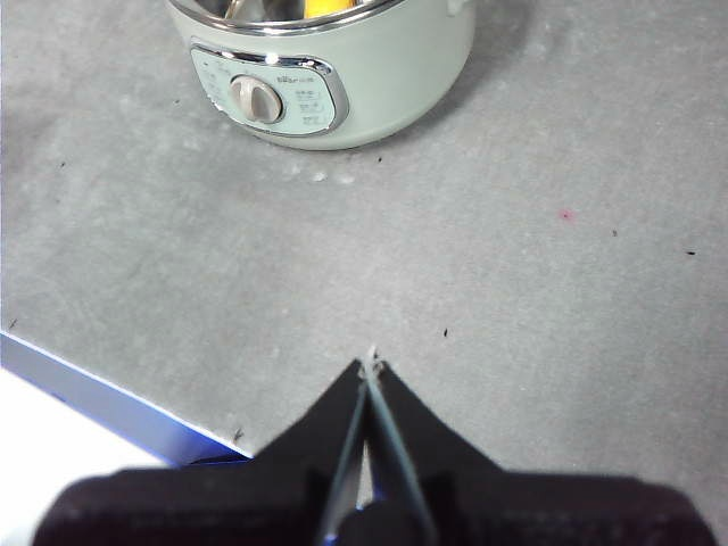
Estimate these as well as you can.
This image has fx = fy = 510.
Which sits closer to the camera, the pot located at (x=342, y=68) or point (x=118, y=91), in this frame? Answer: The pot located at (x=342, y=68) sits closer.
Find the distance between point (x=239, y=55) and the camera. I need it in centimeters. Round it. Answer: That's 35 cm.
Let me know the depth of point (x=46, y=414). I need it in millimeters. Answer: Roughly 380 mm.
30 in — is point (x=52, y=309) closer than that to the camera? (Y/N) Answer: Y
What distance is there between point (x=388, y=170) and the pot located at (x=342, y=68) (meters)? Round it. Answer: They're about 0.10 m apart.
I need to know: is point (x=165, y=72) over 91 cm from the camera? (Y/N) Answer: N
